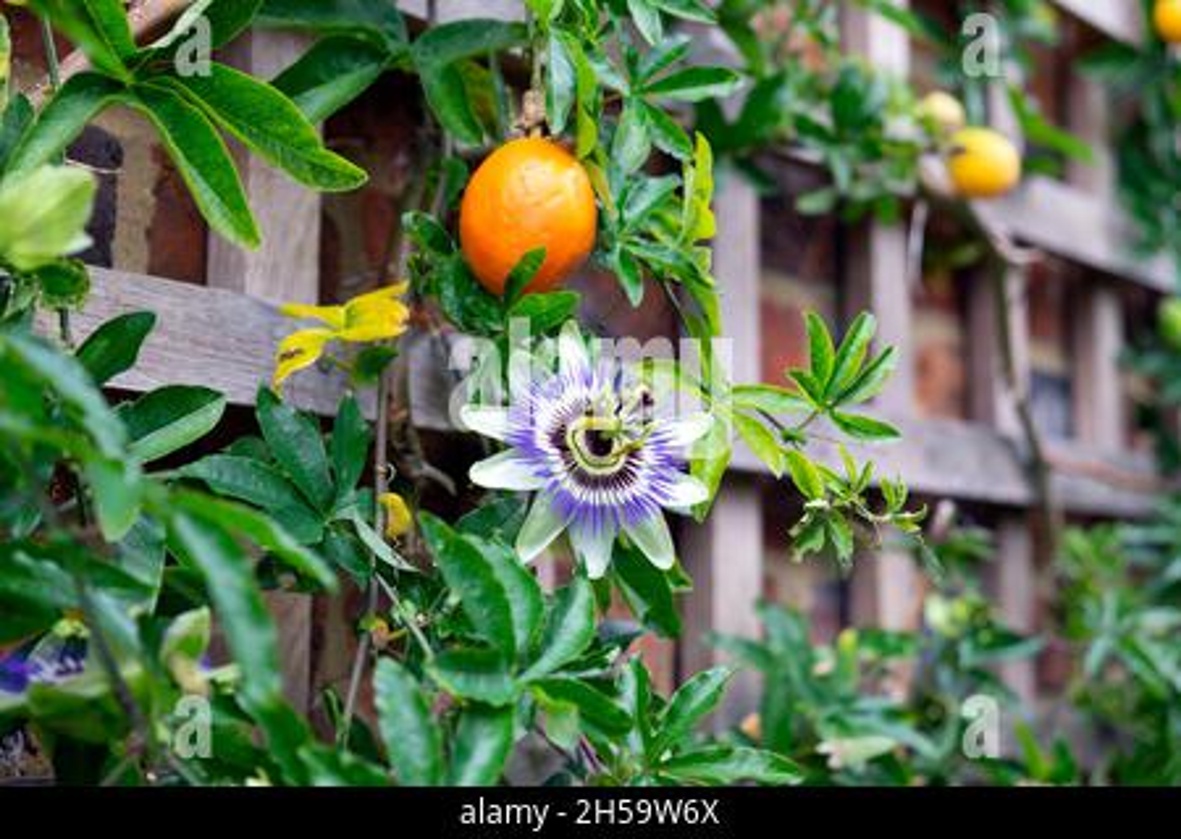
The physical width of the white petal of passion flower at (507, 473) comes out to 0.5 inches.
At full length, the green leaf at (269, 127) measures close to 2.8 inches.
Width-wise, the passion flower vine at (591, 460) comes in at 3.0 inches.
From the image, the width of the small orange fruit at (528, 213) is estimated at 1.9 inches.
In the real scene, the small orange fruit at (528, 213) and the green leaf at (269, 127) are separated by 3.9 inches, point to point.
